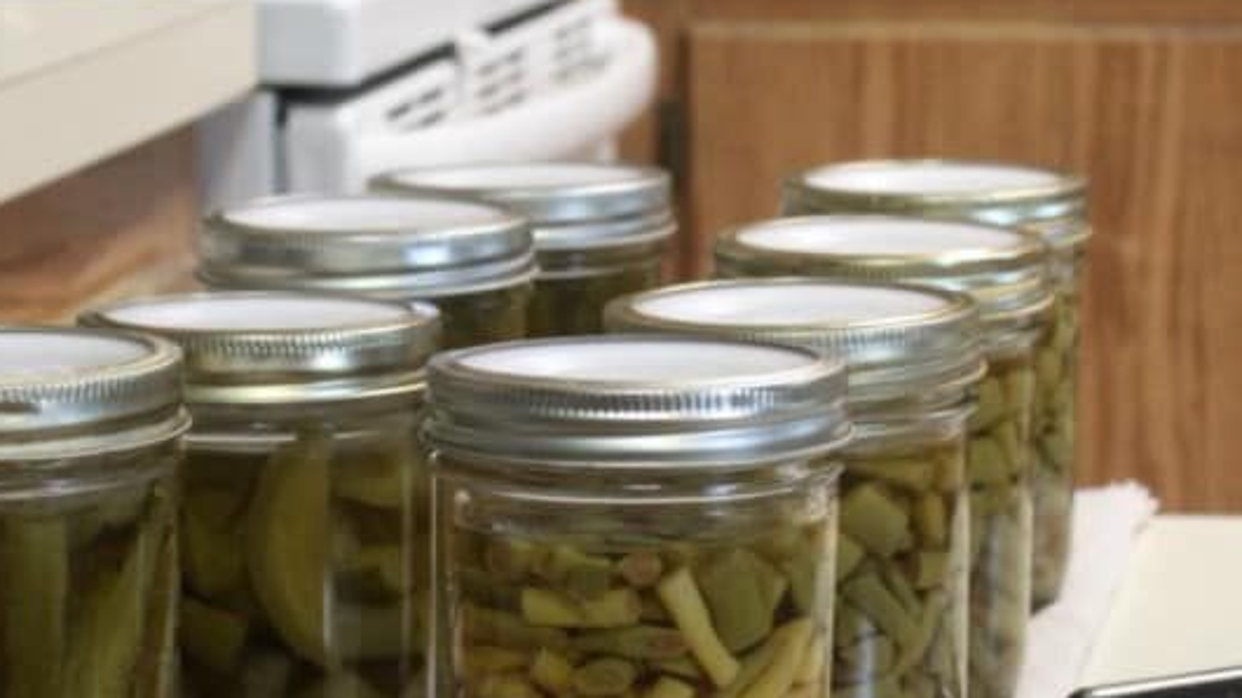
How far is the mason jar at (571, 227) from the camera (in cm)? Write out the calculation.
Opposite edges: (370, 188), (672, 188)
True size: about 8.0 cm
Apparent size = 672 - 370 = 302 px
Focal length: about 5100 px
Depth = focal length * true size / apparent size = 5100 * 8.0 / 302 = 135.1 cm
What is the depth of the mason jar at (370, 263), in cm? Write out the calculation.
Opposite edges: (201, 242), (535, 284)
True size: about 8.4 cm
Apparent size = sqrt((535 - 201)^2 + (284 - 242)^2) = 337 px
Depth = focal length * true size / apparent size = 5100 * 8.4 / 337 = 127.1 cm
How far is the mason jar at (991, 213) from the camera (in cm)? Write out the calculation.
Opposite edges: (793, 178), (1057, 597)
True size: about 13.4 cm
Apparent size = sqrt((1057 - 793)^2 + (597 - 178)^2) = 495 px
Depth = focal length * true size / apparent size = 5100 * 13.4 / 495 = 138.1 cm
